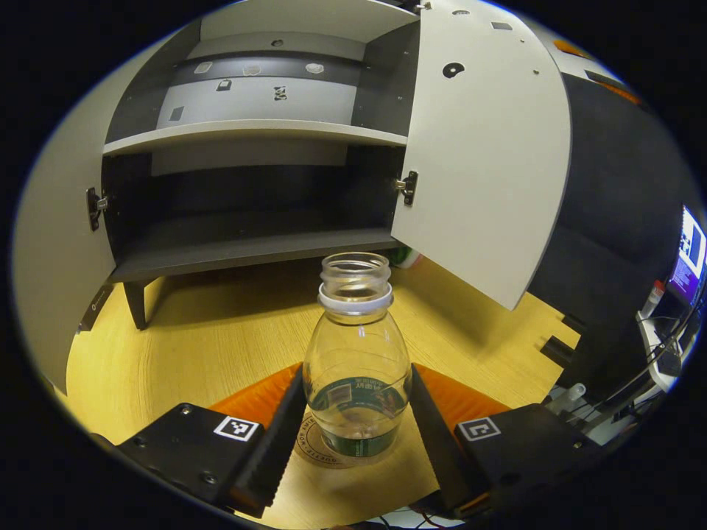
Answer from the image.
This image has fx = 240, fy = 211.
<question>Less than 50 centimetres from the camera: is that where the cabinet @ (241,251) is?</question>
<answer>Yes</answer>
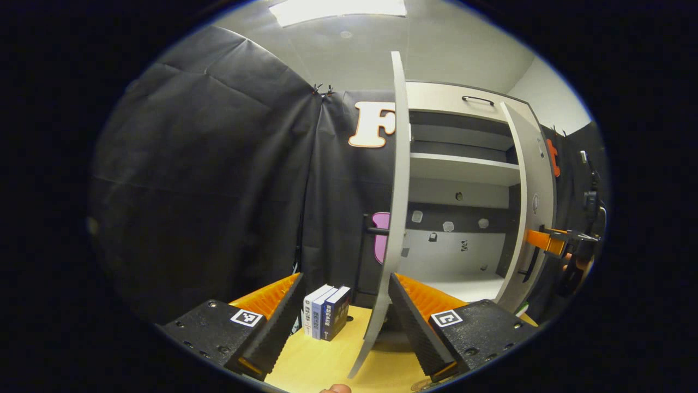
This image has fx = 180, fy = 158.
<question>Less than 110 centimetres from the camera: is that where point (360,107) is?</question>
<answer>Yes</answer>
